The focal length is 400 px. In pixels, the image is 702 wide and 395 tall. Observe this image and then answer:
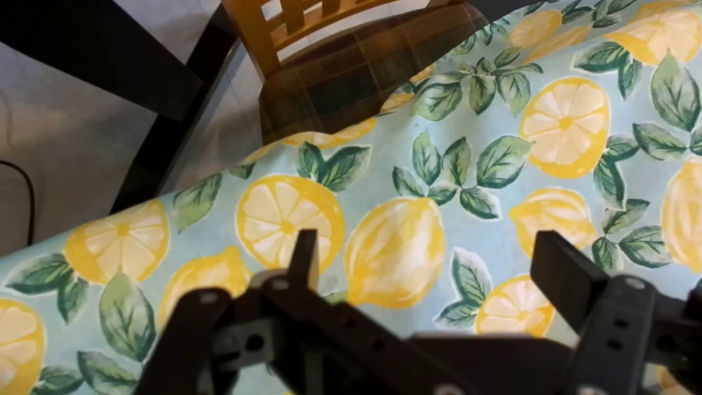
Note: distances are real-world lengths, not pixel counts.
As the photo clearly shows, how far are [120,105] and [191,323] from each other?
1166mm

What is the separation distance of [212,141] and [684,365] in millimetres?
1156

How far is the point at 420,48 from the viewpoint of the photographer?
0.60 m

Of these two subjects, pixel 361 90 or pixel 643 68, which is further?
pixel 361 90

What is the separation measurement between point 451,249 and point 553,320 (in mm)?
101

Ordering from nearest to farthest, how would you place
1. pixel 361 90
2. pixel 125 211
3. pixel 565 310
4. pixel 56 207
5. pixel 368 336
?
pixel 368 336 → pixel 565 310 → pixel 125 211 → pixel 361 90 → pixel 56 207

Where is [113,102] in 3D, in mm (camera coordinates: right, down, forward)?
(-637, -254, 1067)

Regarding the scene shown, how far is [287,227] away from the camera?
299mm

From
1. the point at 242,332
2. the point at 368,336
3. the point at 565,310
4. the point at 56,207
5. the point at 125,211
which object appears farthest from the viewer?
the point at 56,207

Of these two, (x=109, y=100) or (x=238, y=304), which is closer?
(x=238, y=304)

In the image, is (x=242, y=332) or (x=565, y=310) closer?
(x=242, y=332)

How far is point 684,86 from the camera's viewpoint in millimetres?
323

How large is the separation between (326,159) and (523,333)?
20.5 cm

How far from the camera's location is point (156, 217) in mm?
292

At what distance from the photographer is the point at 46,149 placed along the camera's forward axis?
3.443ft

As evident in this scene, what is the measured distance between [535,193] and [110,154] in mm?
1098

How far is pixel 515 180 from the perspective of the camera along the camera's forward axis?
0.32m

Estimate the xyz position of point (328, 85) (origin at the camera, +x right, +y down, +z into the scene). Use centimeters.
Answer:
(-3.9, -16.7, 59.8)

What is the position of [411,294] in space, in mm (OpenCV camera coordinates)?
(44, 75, 310)

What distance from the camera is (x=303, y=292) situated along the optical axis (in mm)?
113

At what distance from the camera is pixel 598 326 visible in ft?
0.30

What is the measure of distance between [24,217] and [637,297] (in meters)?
1.33

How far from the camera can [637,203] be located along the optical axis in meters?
0.32
